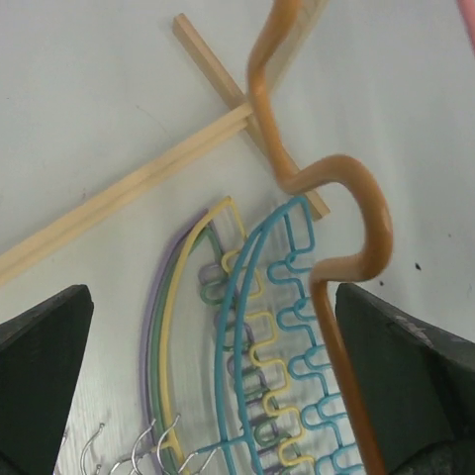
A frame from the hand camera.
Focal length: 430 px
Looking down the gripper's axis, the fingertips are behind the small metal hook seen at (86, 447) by 20 mm.
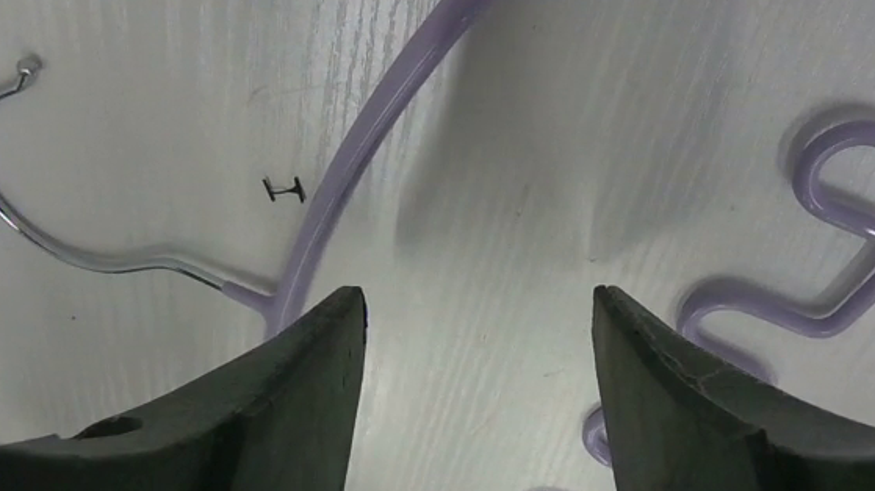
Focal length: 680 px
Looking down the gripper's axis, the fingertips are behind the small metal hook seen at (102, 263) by 26 mm.
